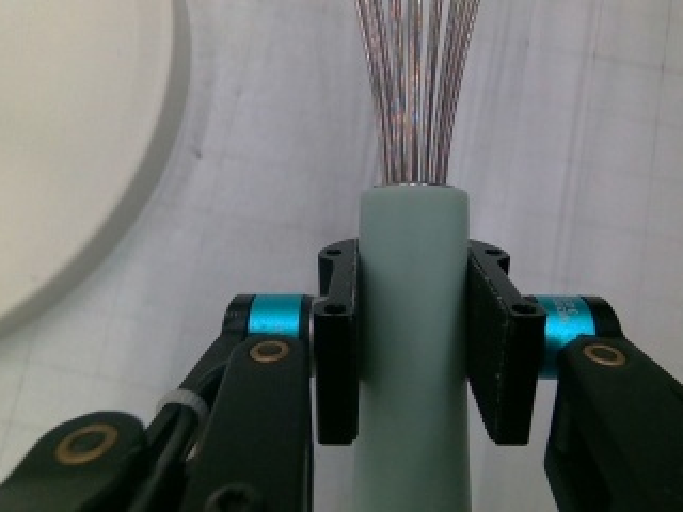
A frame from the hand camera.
Say whether the pale green handle located at (410, 321) sits closer to the lens than point (607, 286) does. Answer: Yes
Please estimate how far point (393, 391) lies from the pale green handle located at (410, 321). Answer: 0.5in
Say which is nearer to the lens: point (393, 391) or point (681, 340). Answer: Point (393, 391)
How far back from the lens is point (131, 71)? Answer: 6.0in
What's the depth to point (549, 246)? Answer: 5.8in
So which is further, point (556, 176) or point (455, 376)? Answer: Point (556, 176)
